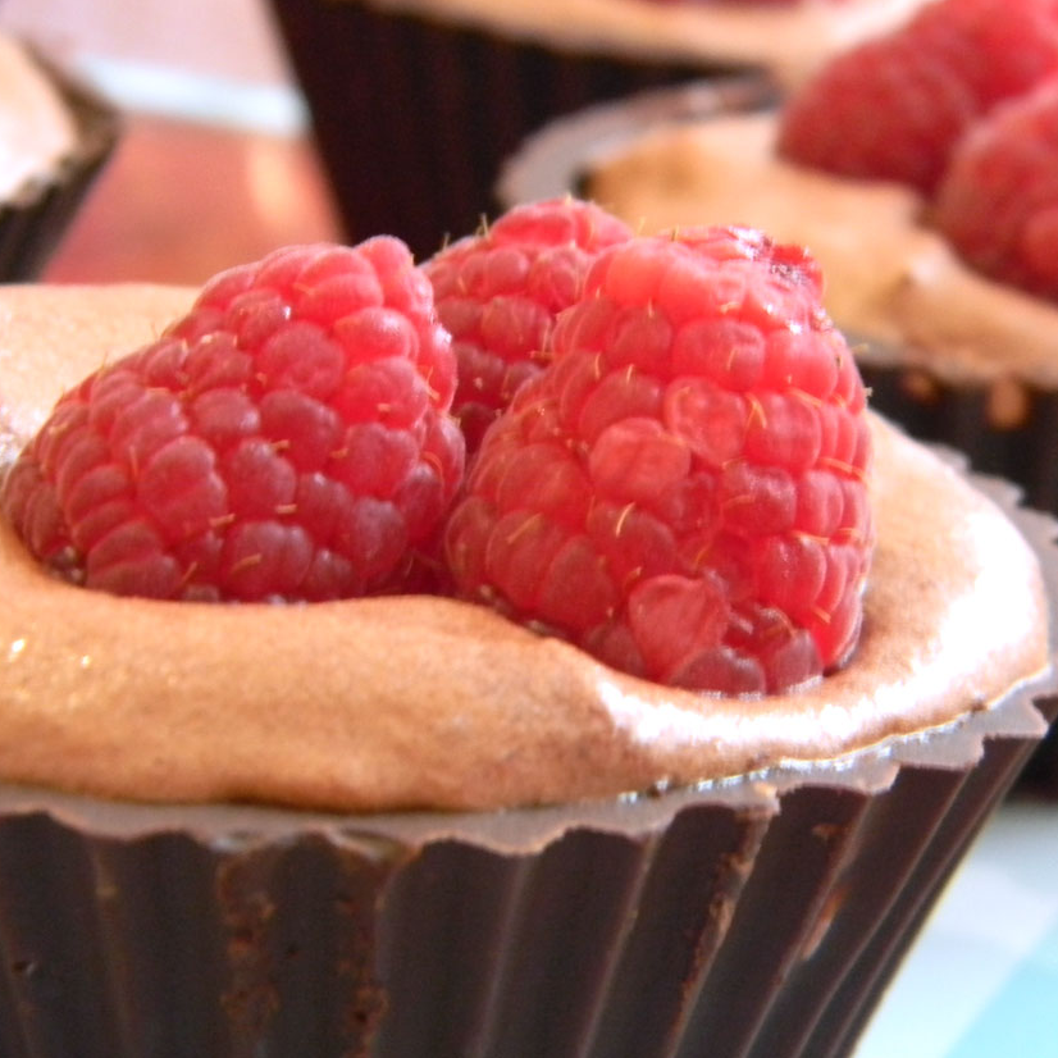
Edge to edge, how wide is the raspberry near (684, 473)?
2.1 centimeters.
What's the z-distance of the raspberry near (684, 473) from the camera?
13.6 centimeters.
